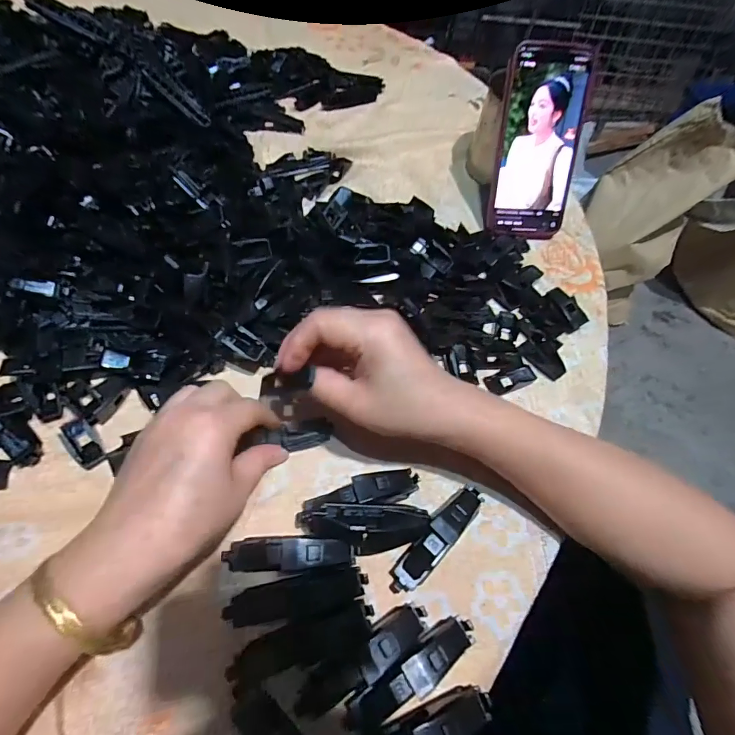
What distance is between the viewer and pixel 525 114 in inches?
14.67

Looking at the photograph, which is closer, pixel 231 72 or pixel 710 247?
pixel 231 72

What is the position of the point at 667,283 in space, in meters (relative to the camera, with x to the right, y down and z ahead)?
(0.955, -0.266, 1.296)

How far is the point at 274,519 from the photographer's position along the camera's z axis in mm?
265

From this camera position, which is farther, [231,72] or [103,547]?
[231,72]

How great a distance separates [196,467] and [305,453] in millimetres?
92

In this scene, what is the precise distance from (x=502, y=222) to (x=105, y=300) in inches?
14.29

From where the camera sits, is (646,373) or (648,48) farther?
(648,48)

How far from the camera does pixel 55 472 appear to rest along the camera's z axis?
0.27 metres

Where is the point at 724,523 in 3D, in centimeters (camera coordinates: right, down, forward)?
(22.4, 9.7, 25.4)

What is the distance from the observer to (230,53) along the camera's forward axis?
0.51 metres

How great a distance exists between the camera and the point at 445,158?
18.56 inches

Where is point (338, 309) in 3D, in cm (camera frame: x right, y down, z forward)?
(-1.7, -3.5, 24.5)

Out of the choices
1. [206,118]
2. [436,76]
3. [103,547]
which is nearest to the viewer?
[103,547]

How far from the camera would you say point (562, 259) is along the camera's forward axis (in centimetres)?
40.8

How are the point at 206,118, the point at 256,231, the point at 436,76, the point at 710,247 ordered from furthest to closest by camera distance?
1. the point at 710,247
2. the point at 436,76
3. the point at 206,118
4. the point at 256,231

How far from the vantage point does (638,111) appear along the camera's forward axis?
160.4cm

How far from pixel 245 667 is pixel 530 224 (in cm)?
43.0

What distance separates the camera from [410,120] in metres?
0.52

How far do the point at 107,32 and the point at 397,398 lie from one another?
1.612 feet

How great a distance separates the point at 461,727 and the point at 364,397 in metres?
0.18

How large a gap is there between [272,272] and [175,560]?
222mm

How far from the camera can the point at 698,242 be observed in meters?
1.12
